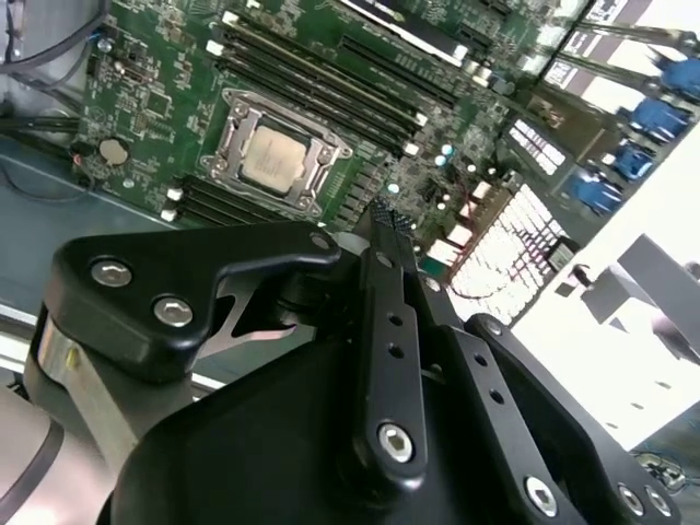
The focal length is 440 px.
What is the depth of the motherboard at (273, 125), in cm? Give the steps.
Real size ≈ 31.5 cm
Endpoints: (81, 125), (503, 125)
Apparent size = 503 - 81 = 422 px
Distance from the camera = focal length * real size / apparent size = 440 * 31.5 / 422 = 32.8 cm
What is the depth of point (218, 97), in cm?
31.1
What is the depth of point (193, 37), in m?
0.291
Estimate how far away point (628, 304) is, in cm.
36.8
